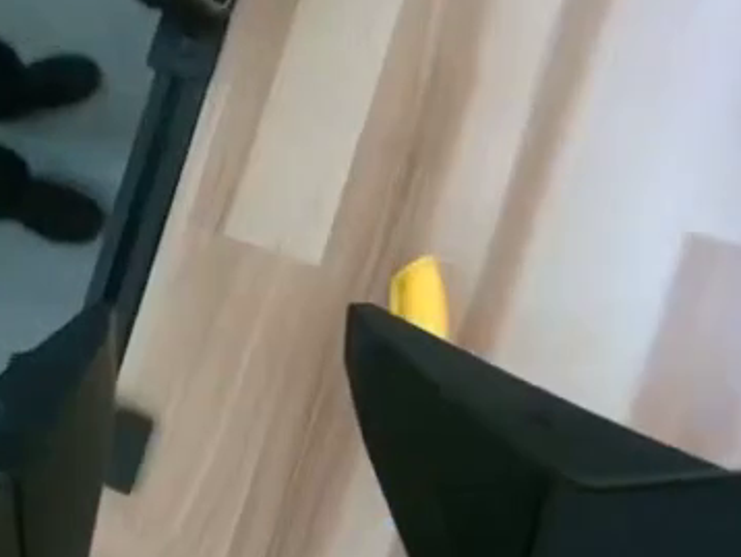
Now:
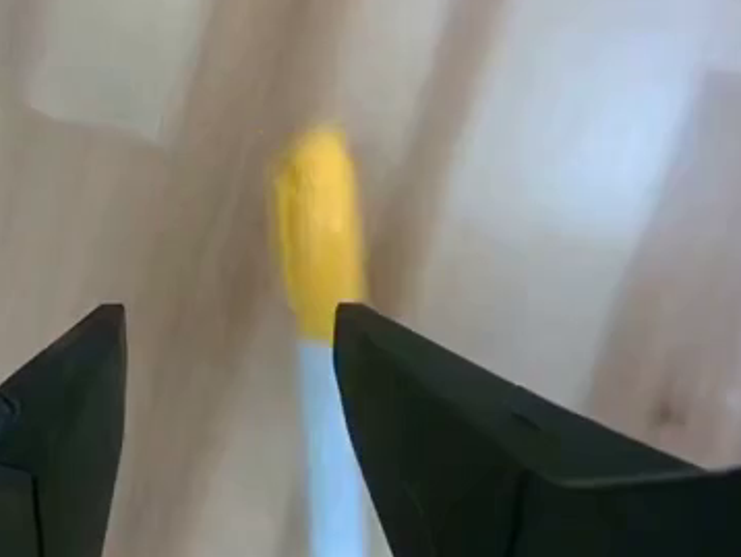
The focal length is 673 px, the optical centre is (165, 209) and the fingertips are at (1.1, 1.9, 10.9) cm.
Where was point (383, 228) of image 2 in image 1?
[464, 330]
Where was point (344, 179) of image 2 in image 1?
[437, 287]
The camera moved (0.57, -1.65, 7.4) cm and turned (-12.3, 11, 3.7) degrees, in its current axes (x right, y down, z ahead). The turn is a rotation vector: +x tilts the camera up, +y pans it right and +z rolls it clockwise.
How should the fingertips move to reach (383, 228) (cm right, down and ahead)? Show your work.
In image 1: (464, 330)
Lens distortion: small
With the camera's turn undone = (464, 330) rotated by (12.3, -11, -3.7) degrees = (319, 167)
Disparity in x = 319 - 383 = -64 px
Pixels from centre = 319 - 165 = 154 px
Depth = (focal length · move right - pixels from centre · move ahead) / disparity = (673 · 0.57 - 154 · 7.4) / (-64) = (383.61 - 1139.6) / (-64) = -755.99 / (-64) = 11.8 cm
Right of the camera = (x - centre x) · depth / focal length = (383 - 165) · 11.8 / 673 = 3.8 cm
Down from the camera = (y - centre y) · depth / focal length = (228 - 209) · 11.8 / 673 = 0.3 cm
Offset = (right, down, depth) - fingertips = (3.8, 0.3, 11.8) - (1.1, 1.9, 10.9) = (2.7, -1.6, 0.9) cm
Is that point where the fingertips would close? maybe
